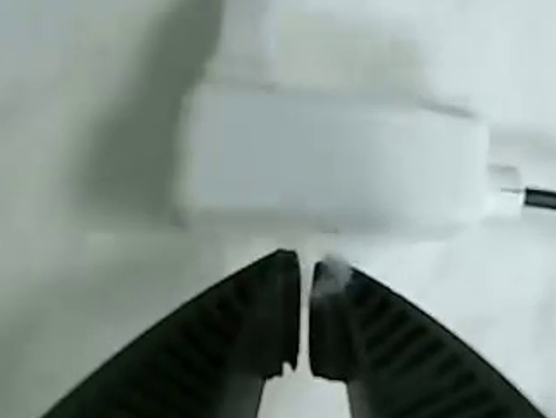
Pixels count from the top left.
Between the socket block near (327, 166) and the spot at pixel (78, 375), the object deeper in the scene is the spot at pixel (78, 375).
The spot at pixel (294, 196) lies at roughly 0.12 metres from the camera.
The estimated distance from the spot at pixel (237, 9) to the socket block near (327, 166) is 0.04 metres.
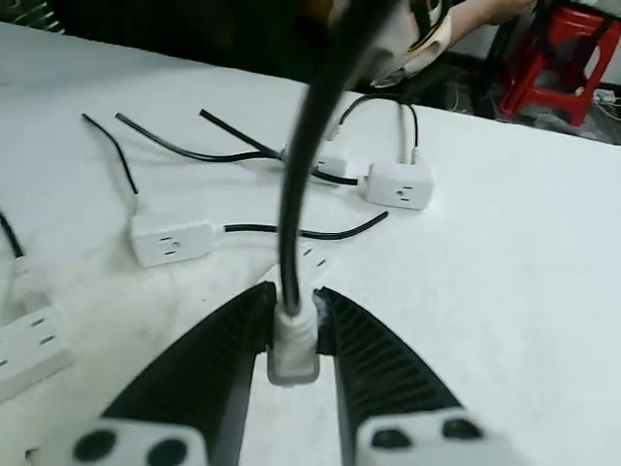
Between the white plug near (292, 344) and the spot at pixel (456, 158), the object deeper in the scene is the spot at pixel (456, 158).
The spot at pixel (536, 157) lies at roughly 0.41 metres from the camera.
The estimated distance from the spot at pixel (401, 362) to the white plug near (292, 344) is 0.03 metres.
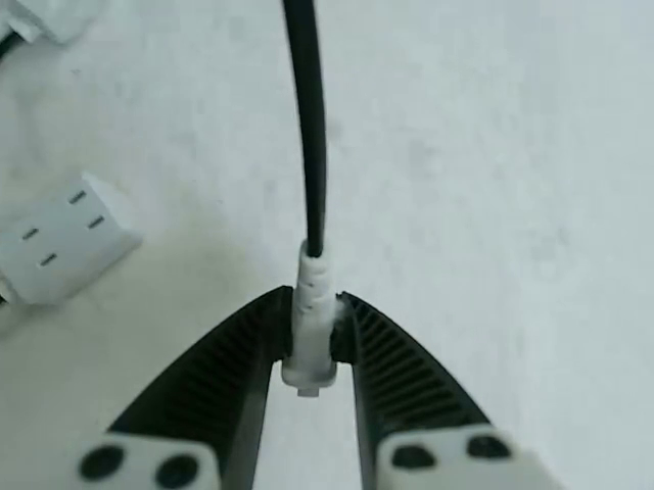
Between the white plug near (309, 342) and the spot at pixel (547, 314), the object deeper in the scene is the spot at pixel (547, 314).
The spot at pixel (366, 259) lies at roughly 0.20 metres from the camera.
The estimated distance from the white plug near (309, 342) to the spot at pixel (366, 259) is 0.08 metres.
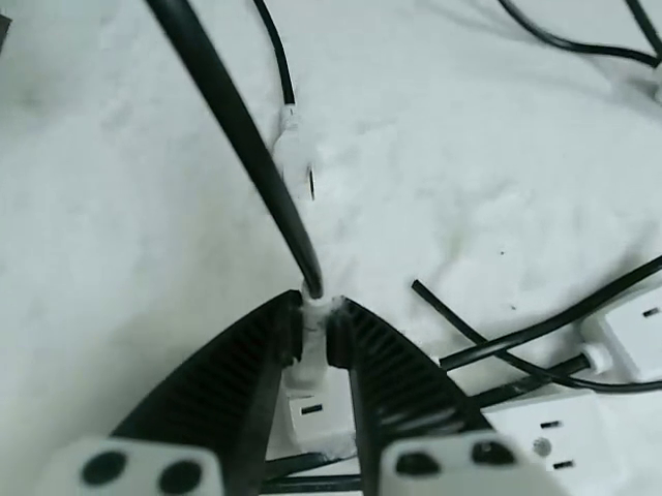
Between the spot at pixel (441, 282) and the white outlet block near (549, 434), the object deeper in the scene is the spot at pixel (441, 282).
The white two-prong plug near (309, 362) lies at roughly 0.14 metres from the camera.
The estimated distance from the white two-prong plug near (309, 362) to the white outlet block near (549, 434) is 0.08 metres.
